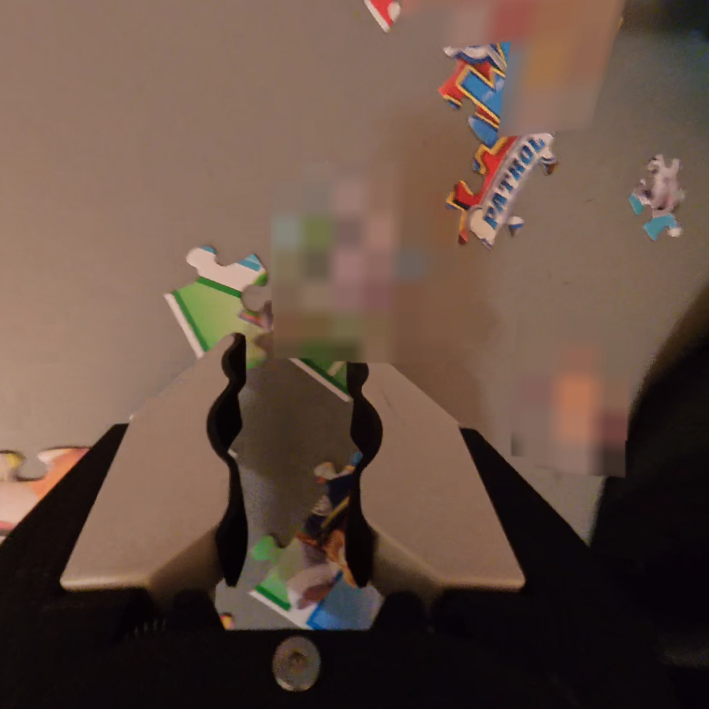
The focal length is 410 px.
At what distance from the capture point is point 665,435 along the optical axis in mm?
252

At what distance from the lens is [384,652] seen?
0.049m

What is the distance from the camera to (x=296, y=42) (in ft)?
0.571

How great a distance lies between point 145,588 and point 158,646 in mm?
12

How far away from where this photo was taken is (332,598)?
18.1cm

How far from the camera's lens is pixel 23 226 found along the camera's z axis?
12.9cm

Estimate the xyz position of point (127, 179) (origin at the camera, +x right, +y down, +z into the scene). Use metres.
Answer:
(-0.084, -0.063, 0.145)

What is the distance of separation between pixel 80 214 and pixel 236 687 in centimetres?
15.4

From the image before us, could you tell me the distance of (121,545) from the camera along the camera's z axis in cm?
6.1

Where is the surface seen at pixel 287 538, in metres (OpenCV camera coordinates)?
(-0.031, 0.082, 0.172)

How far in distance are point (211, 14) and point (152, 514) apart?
18.2cm

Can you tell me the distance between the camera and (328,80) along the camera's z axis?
181 millimetres

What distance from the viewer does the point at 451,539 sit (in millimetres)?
70

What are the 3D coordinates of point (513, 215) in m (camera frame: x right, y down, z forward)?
(0.078, -0.068, 0.227)

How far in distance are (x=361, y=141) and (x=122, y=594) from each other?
0.188 metres

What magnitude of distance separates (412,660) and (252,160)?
0.171 meters

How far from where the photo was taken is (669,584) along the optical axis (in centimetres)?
21.1
